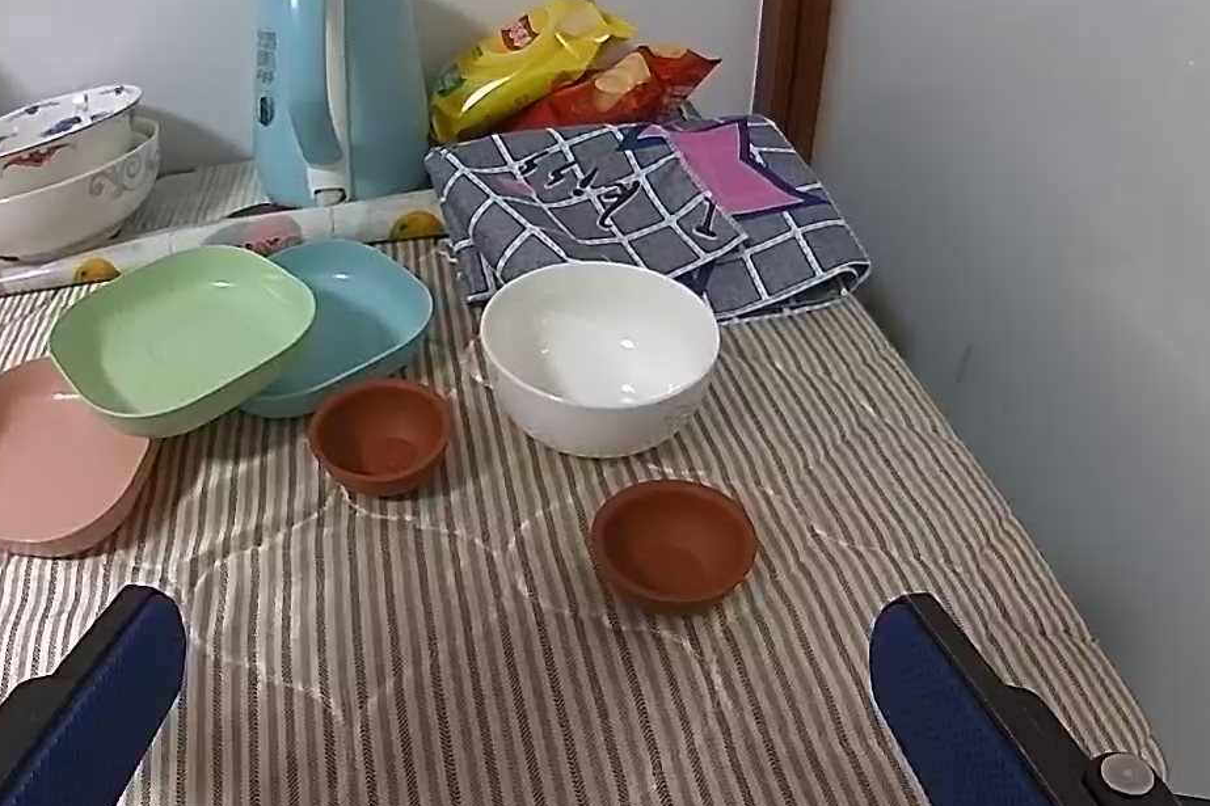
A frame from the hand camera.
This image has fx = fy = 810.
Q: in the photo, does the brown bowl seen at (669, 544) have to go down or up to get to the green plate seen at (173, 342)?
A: up
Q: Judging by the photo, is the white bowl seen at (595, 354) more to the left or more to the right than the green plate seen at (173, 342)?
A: right
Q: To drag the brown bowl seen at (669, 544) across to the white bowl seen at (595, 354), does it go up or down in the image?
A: up
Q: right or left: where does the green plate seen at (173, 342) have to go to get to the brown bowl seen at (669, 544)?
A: right
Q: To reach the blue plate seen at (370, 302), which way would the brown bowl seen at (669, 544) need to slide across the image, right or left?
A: left
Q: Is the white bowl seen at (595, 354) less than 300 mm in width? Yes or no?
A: yes
